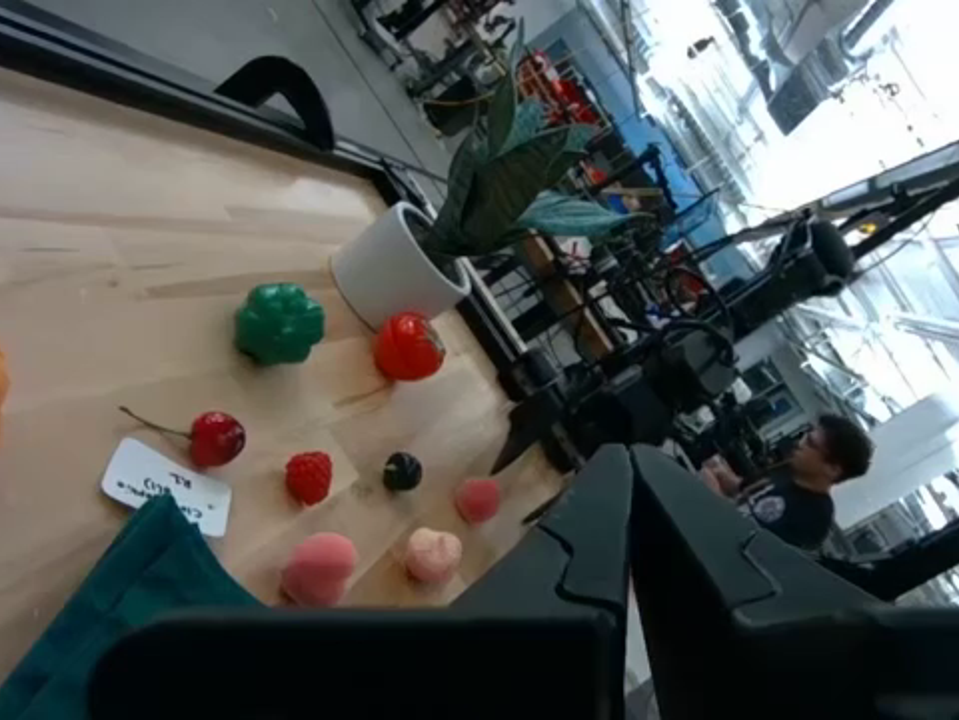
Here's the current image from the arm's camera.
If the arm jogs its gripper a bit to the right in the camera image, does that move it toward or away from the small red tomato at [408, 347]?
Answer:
away from
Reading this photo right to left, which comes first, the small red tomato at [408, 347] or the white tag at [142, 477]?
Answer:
the small red tomato
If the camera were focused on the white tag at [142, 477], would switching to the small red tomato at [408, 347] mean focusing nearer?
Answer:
no
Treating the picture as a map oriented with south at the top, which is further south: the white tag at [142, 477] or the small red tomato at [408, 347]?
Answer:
the small red tomato
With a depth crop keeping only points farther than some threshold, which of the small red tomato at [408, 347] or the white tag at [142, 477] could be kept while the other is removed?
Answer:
the small red tomato
